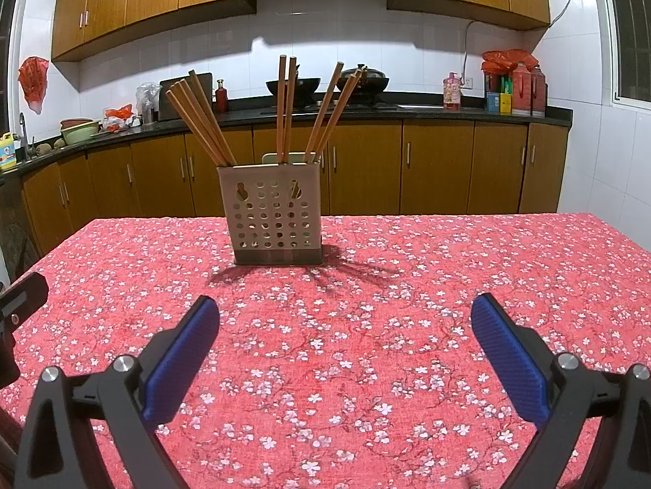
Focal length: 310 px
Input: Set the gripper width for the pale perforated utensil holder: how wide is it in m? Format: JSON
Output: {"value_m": 0.13}
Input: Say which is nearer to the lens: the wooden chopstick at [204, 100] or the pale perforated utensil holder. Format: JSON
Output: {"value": "wooden chopstick"}
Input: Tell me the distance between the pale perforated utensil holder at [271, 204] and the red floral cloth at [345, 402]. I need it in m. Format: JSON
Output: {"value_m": 0.26}
